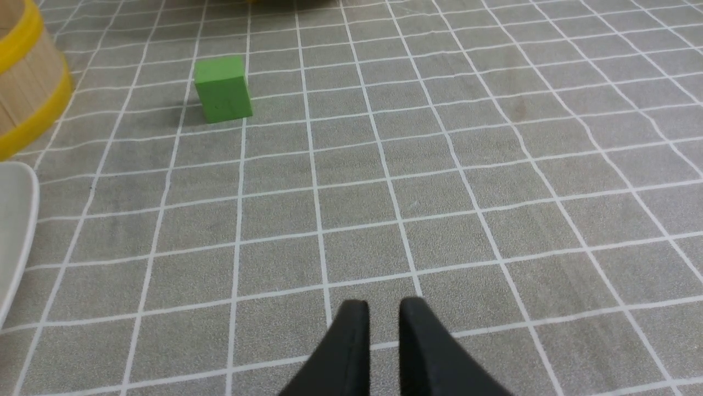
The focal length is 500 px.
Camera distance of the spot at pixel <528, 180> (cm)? about 32.1 cm
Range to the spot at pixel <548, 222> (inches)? about 11.6 in
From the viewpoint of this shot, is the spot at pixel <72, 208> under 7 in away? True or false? false
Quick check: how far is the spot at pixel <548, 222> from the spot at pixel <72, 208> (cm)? about 29.8 cm
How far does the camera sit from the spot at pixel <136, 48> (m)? about 0.484 m
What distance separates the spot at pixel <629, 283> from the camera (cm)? about 26.1 cm
